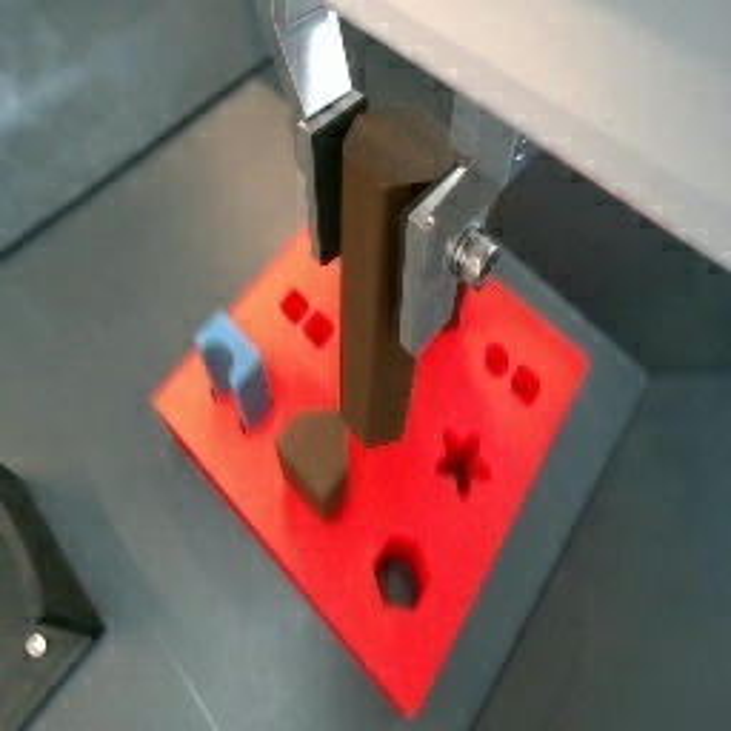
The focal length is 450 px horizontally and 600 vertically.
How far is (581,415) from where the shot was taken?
0.374 metres

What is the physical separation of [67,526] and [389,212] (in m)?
0.327

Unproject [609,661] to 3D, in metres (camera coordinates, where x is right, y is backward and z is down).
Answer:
(0.150, -0.262, 0.132)

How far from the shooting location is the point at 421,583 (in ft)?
0.971

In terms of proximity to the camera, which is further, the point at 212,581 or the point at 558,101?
the point at 212,581

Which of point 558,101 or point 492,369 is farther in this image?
point 492,369

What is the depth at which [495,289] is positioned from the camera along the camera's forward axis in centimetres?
35.8

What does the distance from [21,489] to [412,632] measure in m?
0.289

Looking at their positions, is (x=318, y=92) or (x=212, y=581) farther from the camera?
(x=212, y=581)

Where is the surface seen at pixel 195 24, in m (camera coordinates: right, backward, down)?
(-0.179, -0.489, -0.284)

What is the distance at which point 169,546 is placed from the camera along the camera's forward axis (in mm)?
324

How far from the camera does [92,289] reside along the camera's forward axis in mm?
406

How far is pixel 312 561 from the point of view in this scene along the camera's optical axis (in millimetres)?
276

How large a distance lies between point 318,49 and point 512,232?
34.2 cm

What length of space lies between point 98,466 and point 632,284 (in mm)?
444

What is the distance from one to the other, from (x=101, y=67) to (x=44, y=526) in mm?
339

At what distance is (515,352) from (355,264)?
0.229m

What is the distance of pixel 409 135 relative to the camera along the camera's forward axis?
4.98 inches

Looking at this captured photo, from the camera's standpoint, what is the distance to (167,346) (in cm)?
38.6

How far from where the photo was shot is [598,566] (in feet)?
0.999

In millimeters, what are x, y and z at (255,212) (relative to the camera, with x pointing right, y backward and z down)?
(-102, -447, -115)

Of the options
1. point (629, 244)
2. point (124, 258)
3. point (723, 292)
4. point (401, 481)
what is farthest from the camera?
point (124, 258)

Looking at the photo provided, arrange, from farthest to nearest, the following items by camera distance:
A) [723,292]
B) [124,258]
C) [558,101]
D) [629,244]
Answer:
[124,258] > [629,244] > [723,292] > [558,101]
